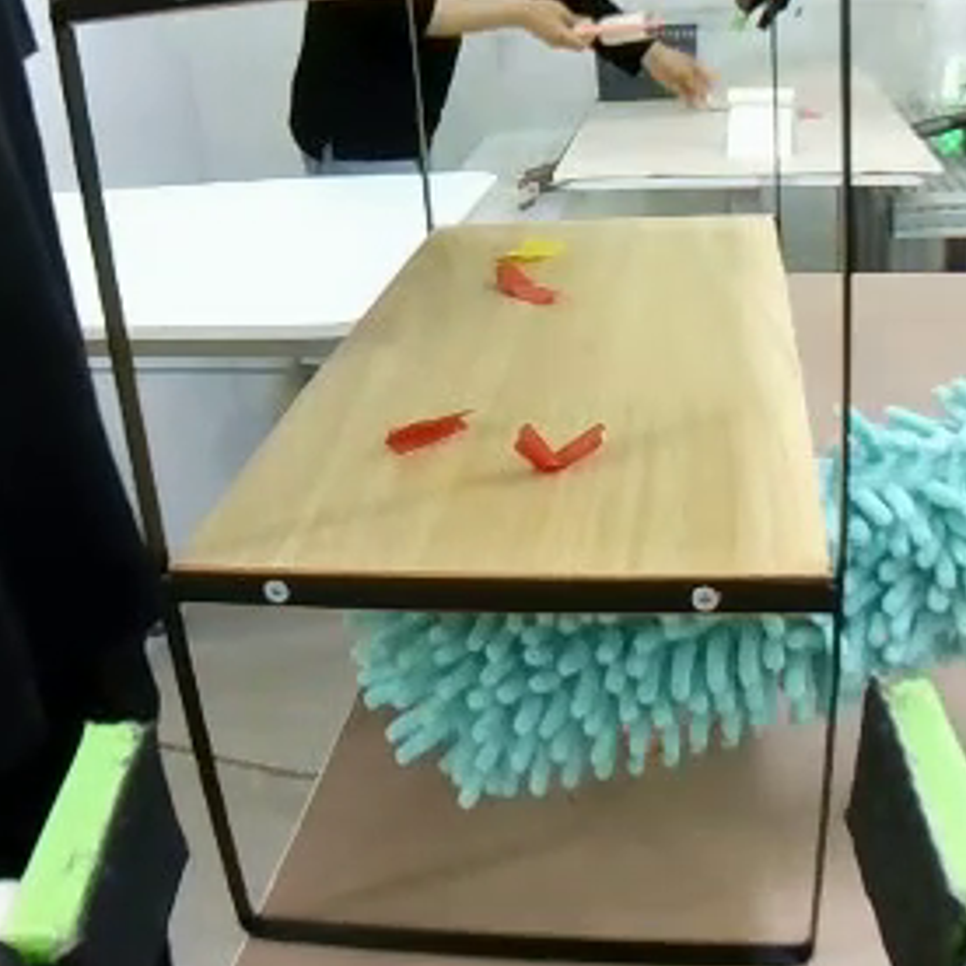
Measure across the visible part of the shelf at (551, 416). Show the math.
Real size ≈ 19.5 cm
Edges: (283, 420), (808, 414)
Apparent size = √((808 − 283)² + (420 − 414)²) = 525 px
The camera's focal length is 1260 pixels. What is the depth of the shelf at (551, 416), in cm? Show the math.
Depth = focal length × real size ÷ apparent size = 1260 × 19.5 ÷ 525 = 46.8 cm
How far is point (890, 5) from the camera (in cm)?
293.7
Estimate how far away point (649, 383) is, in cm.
48.2
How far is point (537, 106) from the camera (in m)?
3.50
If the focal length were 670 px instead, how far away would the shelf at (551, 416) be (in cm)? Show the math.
Depth = focal length × real size ÷ apparent size = 670 × 19.5 ÷ 525 = 24.9 cm
